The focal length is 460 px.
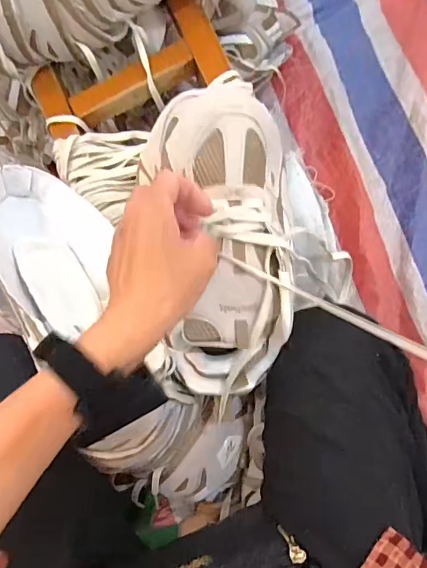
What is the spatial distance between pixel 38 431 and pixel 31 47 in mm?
481

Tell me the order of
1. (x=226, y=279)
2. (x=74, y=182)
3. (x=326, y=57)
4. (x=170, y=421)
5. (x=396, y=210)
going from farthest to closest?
(x=326, y=57)
(x=396, y=210)
(x=74, y=182)
(x=170, y=421)
(x=226, y=279)

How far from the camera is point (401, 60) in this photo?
866 mm

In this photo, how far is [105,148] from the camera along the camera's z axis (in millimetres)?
562

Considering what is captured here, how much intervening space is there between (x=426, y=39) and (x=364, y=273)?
42.4 centimetres

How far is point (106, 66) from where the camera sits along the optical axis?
652mm

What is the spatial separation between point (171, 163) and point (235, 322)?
5.71 inches

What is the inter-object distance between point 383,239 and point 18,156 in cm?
65.6

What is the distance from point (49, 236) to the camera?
19.19 inches

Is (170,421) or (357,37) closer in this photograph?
(170,421)

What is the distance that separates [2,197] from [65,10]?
0.227 m

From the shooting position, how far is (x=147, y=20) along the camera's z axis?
0.594 m

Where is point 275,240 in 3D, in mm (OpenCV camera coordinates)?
(50, -33, 381)

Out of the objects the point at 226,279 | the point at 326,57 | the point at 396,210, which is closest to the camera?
the point at 226,279

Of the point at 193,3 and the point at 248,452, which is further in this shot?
the point at 193,3

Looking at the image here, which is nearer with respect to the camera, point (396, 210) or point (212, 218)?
point (212, 218)

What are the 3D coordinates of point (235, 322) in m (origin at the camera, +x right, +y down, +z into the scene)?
(0.017, 0.033, 0.370)

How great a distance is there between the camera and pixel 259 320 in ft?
1.228

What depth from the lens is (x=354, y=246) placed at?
772mm

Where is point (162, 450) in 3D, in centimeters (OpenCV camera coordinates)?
(-5.2, 16.9, 44.3)

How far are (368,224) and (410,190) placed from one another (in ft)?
0.289

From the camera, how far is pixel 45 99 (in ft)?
2.006

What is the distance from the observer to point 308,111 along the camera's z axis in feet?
2.860
